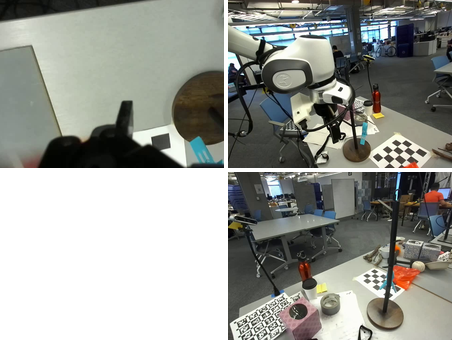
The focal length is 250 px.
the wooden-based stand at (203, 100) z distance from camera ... 480 mm.
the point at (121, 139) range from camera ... 113 mm.
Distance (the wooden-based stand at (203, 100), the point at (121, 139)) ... 409 mm.
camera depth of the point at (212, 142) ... 520 mm.
